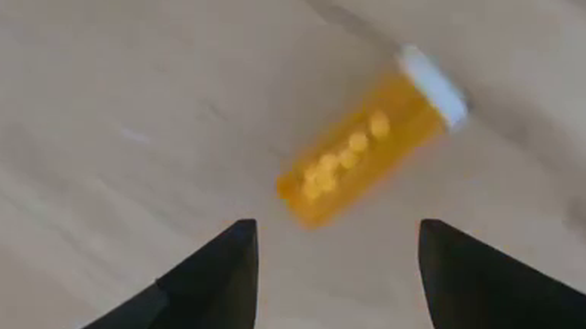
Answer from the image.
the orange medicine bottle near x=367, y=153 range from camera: 15.3 centimetres
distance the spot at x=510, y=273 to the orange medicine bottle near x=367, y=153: 7.9 centimetres
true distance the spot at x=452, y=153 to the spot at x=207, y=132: 8.6 centimetres
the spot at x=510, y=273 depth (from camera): 7.7 centimetres
